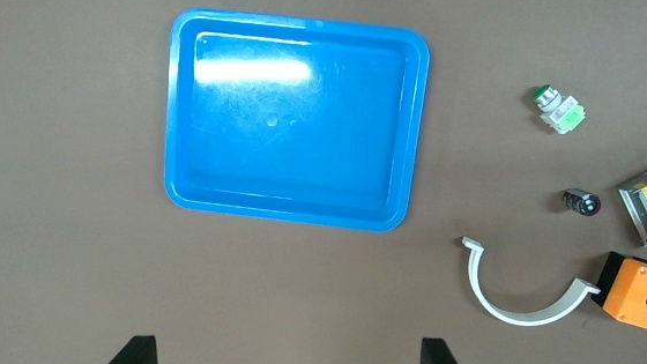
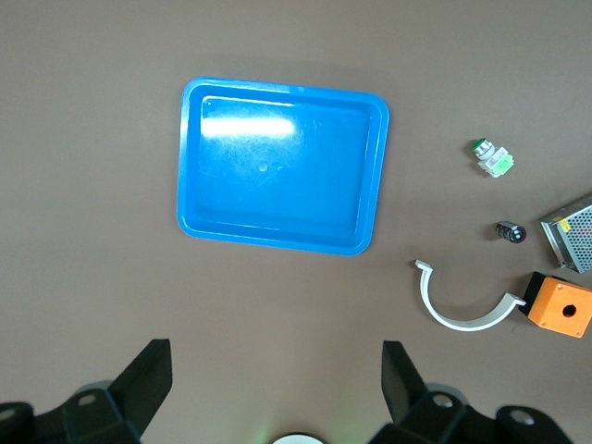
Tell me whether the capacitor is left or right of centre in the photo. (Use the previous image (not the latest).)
Right
